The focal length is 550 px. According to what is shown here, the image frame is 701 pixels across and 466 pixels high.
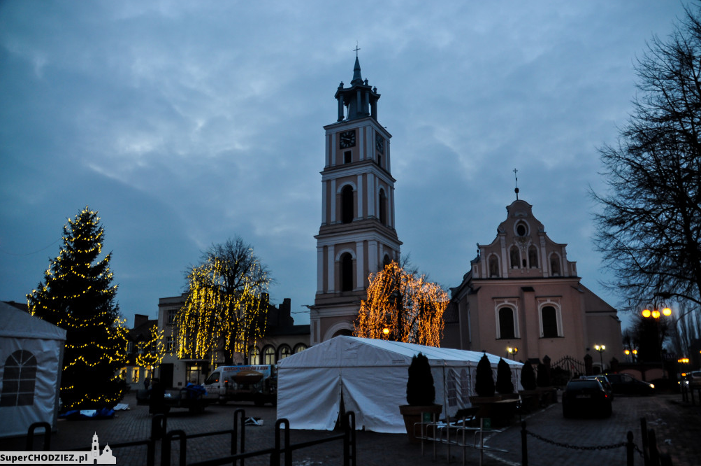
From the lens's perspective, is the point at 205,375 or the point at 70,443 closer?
the point at 70,443

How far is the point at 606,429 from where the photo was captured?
54.0ft

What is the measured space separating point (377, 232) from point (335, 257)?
14.7 ft

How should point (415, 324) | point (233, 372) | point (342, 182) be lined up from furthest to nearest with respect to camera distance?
point (342, 182) > point (415, 324) > point (233, 372)

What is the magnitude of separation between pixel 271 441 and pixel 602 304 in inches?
1844

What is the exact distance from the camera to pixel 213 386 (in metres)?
33.1

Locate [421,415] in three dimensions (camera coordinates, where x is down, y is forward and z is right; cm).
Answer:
(465, 1412, 180)

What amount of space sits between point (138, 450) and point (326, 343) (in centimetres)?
643

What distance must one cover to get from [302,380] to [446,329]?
1694 inches

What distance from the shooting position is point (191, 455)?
12689 millimetres

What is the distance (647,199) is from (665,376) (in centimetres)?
2785

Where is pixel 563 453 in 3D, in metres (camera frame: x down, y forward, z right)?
(4.88, 12.27, 4.72)

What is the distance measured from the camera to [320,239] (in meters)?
50.5

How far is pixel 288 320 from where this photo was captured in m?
64.5

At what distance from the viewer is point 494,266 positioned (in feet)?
163

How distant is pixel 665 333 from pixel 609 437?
178 feet

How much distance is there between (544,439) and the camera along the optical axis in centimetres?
1049

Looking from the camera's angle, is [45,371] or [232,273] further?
[232,273]

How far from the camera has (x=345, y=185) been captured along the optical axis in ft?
170

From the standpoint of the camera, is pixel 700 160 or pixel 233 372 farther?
pixel 233 372

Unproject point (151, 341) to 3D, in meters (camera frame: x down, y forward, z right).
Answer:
(10.83, 55.02, -19.85)

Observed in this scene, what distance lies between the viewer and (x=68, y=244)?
79.9 feet

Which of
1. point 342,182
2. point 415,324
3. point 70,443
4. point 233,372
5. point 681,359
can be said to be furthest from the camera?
point 681,359
